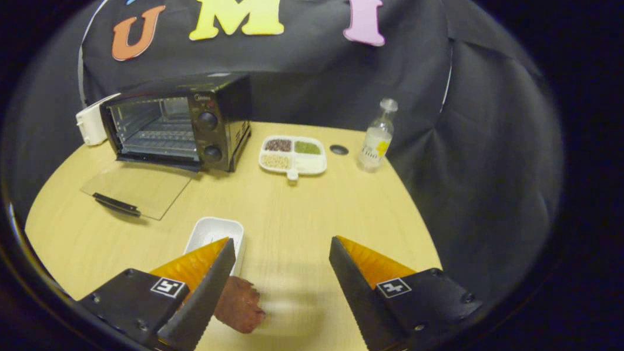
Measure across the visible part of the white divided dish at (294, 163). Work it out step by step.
Real span ~ 16.0 cm
Opposite edges: (258, 156), (326, 160)
Apparent span = sqrt((326 - 258)**2 + (160 - 156)**2) = 68 px
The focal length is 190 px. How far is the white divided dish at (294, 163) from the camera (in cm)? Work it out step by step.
Depth = focal length * real span / apparent span = 190 * 16.0 / 68 = 44.7 cm
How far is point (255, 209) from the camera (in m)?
0.325
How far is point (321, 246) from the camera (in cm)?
26.8
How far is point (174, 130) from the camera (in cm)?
46.7
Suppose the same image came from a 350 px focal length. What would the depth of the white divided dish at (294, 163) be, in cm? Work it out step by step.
Depth = focal length * real span / apparent span = 350 * 16.0 / 68 = 82.4 cm
